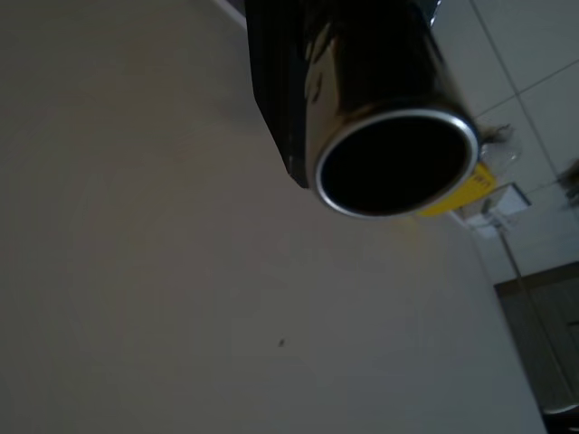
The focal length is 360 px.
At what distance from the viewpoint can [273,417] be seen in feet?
1.218

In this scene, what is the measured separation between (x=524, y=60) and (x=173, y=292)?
949 millimetres

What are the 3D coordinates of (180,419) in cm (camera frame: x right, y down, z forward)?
(-9.3, 16.5, 30.4)

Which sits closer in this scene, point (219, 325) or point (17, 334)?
point (17, 334)

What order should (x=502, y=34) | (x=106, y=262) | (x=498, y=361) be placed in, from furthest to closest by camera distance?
1. (x=498, y=361)
2. (x=502, y=34)
3. (x=106, y=262)

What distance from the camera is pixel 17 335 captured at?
0.814 ft

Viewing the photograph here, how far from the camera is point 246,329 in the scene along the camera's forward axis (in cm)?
39.1

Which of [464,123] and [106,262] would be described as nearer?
[464,123]

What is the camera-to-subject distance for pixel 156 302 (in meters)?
0.330

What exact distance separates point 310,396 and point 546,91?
0.974 metres

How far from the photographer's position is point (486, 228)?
4.276 ft

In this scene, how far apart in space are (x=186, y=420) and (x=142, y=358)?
6.6 centimetres

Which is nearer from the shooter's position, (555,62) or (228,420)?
(228,420)

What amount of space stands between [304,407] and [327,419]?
40 mm

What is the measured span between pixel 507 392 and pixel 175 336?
959 mm

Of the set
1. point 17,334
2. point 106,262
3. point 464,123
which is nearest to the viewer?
point 464,123

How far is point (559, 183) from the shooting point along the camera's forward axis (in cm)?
121.7

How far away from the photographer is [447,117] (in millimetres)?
79

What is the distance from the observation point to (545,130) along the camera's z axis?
1023mm

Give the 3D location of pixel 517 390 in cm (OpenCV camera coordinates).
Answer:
(63.3, 45.9, 98.9)

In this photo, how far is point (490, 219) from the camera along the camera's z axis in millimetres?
1261

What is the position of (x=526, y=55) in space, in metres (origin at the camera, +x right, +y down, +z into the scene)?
(0.555, -0.397, 0.835)
